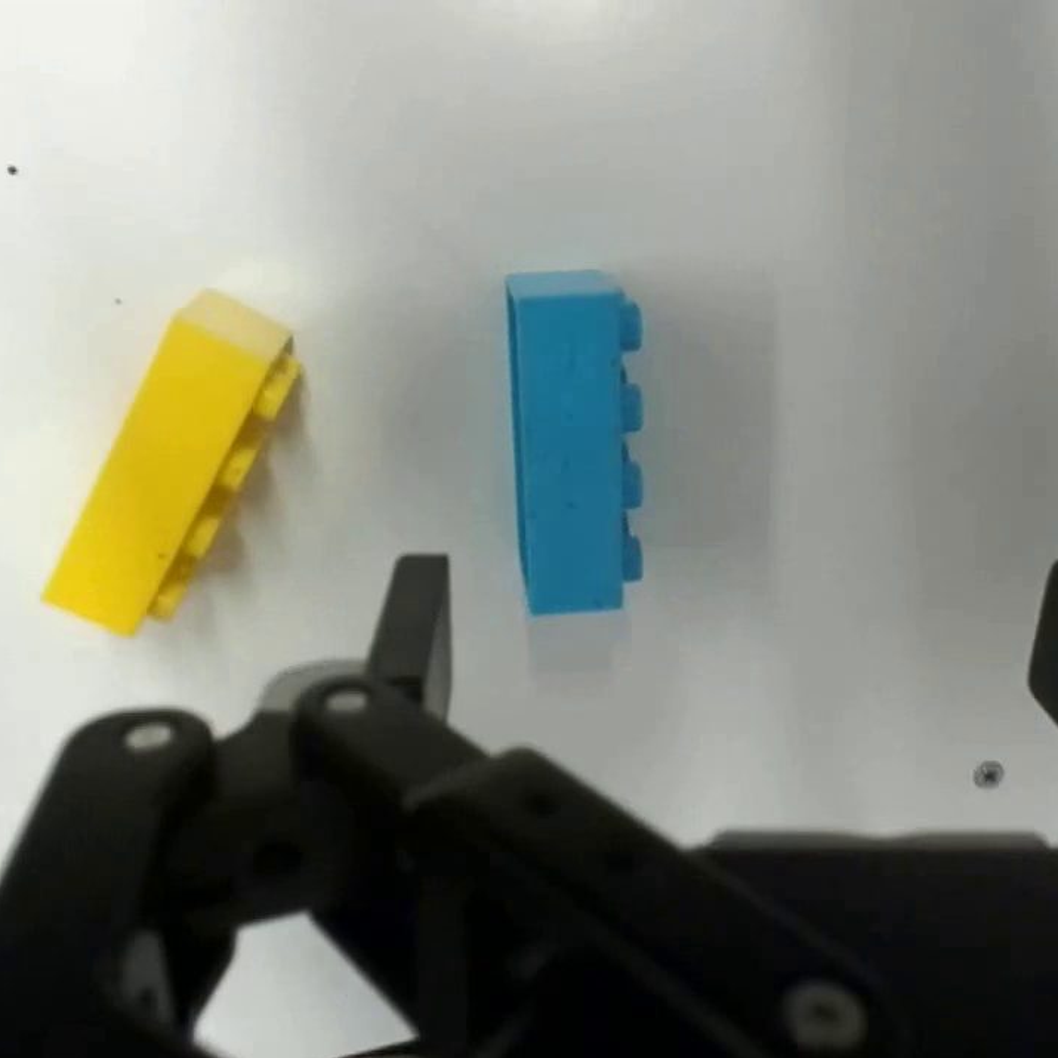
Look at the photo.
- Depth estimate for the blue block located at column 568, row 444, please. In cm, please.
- 20.7 centimeters
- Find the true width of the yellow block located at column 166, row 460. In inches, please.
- 1.0 inches
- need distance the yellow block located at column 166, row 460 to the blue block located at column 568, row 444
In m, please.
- 0.075 meters
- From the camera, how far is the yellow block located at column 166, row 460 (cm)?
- 20.3 centimeters
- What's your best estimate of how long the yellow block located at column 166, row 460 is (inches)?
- 2.7 inches
